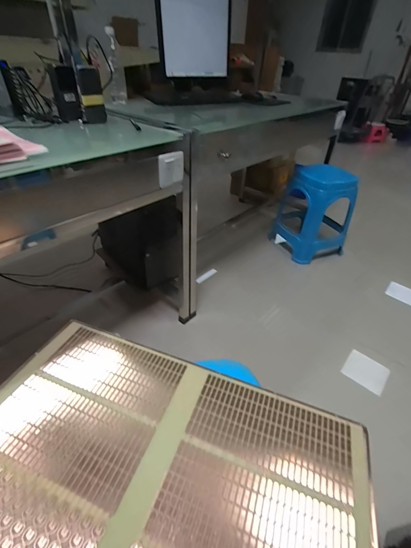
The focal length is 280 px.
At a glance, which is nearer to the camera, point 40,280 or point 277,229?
point 40,280

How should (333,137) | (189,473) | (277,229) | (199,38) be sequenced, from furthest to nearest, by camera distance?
(277,229), (333,137), (199,38), (189,473)

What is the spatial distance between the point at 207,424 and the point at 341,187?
137.0cm

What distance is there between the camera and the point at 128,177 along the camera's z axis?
709 mm

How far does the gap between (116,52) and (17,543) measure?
1.38 m

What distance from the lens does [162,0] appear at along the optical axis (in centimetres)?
99.7

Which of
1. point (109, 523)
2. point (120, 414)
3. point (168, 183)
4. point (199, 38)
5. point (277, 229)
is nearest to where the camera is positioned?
point (109, 523)

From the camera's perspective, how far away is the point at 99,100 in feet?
2.49

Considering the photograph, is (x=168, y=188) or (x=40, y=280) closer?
(x=168, y=188)

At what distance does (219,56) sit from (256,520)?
1743mm

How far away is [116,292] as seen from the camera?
47.47 inches

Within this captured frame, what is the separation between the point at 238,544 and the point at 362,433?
9.46 inches

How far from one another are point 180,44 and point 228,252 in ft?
3.28

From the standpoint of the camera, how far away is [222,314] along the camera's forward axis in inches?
51.24

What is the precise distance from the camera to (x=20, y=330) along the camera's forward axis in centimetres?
98.7

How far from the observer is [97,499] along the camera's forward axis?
348 mm

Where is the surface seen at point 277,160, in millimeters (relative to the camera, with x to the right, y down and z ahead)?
(527, -833, 2026)

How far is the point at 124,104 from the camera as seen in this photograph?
44.78 inches

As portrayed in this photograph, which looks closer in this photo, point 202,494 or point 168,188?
point 202,494

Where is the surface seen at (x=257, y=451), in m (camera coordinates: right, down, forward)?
(0.076, 0.260, 0.402)

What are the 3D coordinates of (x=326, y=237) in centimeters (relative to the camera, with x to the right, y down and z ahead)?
(67.7, -20.6, 154.5)

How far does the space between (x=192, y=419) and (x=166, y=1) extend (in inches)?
53.81

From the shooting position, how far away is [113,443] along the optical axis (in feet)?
1.31
